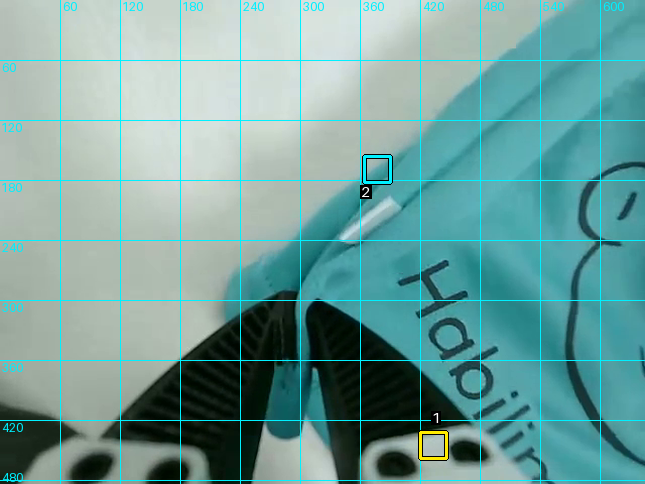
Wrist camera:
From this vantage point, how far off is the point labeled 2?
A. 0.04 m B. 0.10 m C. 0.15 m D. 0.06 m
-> C
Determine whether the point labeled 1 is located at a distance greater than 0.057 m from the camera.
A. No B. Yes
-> B
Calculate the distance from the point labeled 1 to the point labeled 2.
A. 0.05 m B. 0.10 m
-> B
